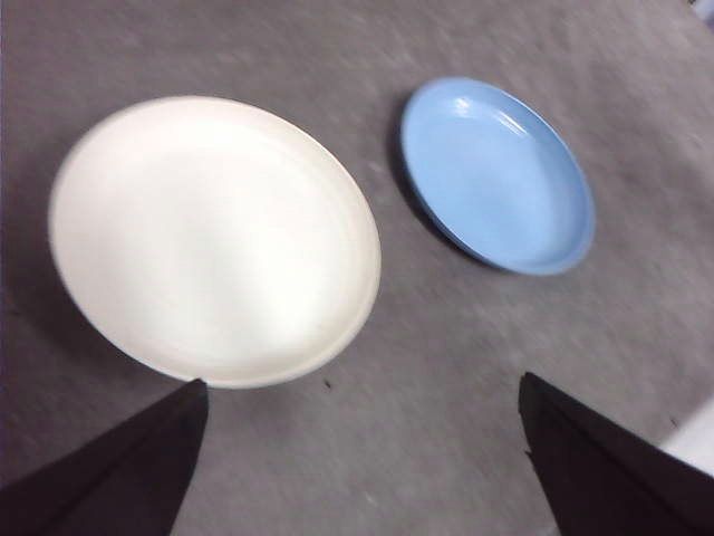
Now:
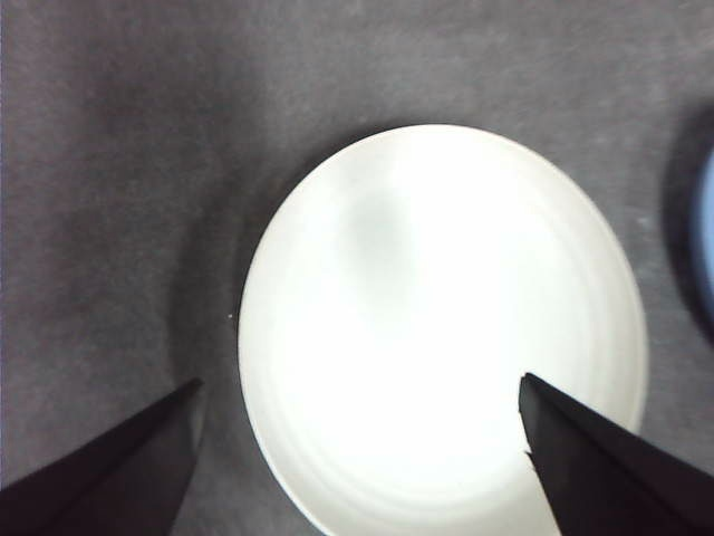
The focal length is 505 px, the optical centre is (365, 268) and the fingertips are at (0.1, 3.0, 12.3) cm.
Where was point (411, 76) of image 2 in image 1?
[181, 82]
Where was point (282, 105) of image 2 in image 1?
[80, 102]
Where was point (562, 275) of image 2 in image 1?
[316, 198]
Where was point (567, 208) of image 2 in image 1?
[310, 153]
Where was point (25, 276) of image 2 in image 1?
out of view
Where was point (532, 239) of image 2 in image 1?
[290, 176]
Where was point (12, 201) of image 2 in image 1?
out of view
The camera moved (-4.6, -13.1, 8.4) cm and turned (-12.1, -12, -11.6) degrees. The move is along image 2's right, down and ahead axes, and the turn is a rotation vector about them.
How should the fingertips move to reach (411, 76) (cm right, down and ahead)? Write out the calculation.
Match in image 1: (181, 82)
Lens distortion: small
With the camera's turn undone = (181, 82) rotated by (12.1, 12, 11.6) degrees = (334, -65)
Disparity in y = -65 - 76 = -141 px
Pixels from centre = -65 - 268 = -333 px
Depth = (focal length * move down - pixels from centre * move ahead) / disparity = (505 * (-13.1) - (-333) * 8.4) / (-141) = (-6615.5 - (-2797.2)) / (-141) = -3818.3 / (-141) = 27.1 cm
Right of the camera = (x - centre x) * depth / focal length = (411 - 365) * 27.1 / 505 = 2.5 cm
Down from the camera = (y - centre y) * depth / focal length = (76 - 268) * 27.1 / 505 = -10.3 cm
Offset = (right, down, depth) - fingertips = (2.5, -10.3, 27.1) - (0.1, 3.0, 12.3) = (2.4, -13.3, 14.8) cm
Between the fingers? no
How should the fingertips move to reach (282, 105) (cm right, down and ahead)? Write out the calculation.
Match in image 1: (80, 102)
Lens distortion: small
With the camera's turn undone = (80, 102) rotated by (12.1, 12, 11.6) degrees = (233, -52)
Disparity in y = -52 - 105 = -157 px
Pixels from centre = -52 - 268 = -320 px
Depth = (focal length * move down - pixels from centre * move ahead) / disparity = (505 * (-13.1) - (-320) * 8.4) / (-157) = (-6615.5 - (-2688)) / (-157) = -3927.5 / (-157) = 25.0 cm
Right of the camera = (x - centre x) * depth / focal length = (282 - 365) * 25.0 / 505 = -4.1 cm
Down from the camera = (y - centre y) * depth / focal length = (105 - 268) * 25.0 / 505 = -8.1 cm
Offset = (right, down, depth) - fingertips = (-4.1, -8.1, 25.0) - (0.1, 3.0, 12.3) = (-4.2, -11.1, 12.7) cm
Between the fingers? no
